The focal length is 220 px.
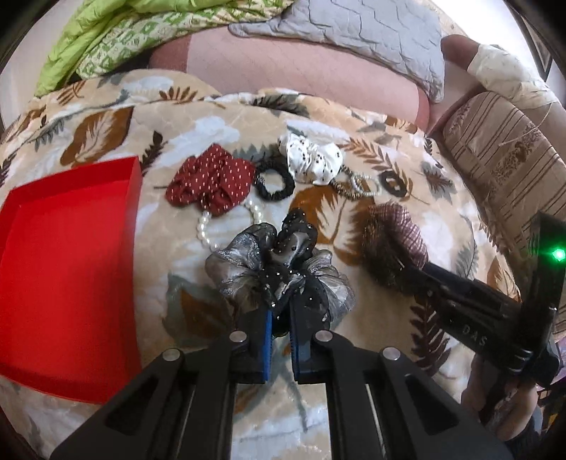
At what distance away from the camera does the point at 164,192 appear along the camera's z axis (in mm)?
216

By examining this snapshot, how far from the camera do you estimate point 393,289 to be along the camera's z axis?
0.731 ft

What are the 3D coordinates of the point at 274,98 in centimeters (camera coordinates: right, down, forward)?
(-1.4, -27.5, 36.9)

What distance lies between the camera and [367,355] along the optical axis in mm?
70

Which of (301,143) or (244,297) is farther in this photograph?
(301,143)

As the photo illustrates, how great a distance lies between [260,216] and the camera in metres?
0.225

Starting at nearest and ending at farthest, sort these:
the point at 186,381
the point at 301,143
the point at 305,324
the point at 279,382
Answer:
the point at 186,381 < the point at 305,324 < the point at 279,382 < the point at 301,143

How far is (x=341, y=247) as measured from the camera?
0.233 metres

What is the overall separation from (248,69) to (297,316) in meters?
0.464

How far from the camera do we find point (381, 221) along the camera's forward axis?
0.236m

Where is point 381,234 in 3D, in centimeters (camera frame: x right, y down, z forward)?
(11.4, -0.4, 23.1)

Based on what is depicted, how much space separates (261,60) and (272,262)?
17.28 inches

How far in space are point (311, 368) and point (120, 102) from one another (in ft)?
1.568

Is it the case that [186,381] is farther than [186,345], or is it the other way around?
[186,345]

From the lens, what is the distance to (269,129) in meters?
0.320

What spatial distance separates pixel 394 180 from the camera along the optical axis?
1.117 ft

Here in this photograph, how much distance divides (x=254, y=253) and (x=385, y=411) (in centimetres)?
10.7

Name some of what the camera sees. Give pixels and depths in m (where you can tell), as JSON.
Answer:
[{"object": "leaf-print blanket", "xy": [306, 421], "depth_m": 0.116}, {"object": "pearl bracelet", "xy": [209, 230]}, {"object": "open red box", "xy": [71, 265]}, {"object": "white scrunchie", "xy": [311, 159], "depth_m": 0.251}, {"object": "black hair tie", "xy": [274, 184]}, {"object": "maroon dotted scrunchie", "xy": [212, 180], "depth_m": 0.201}]
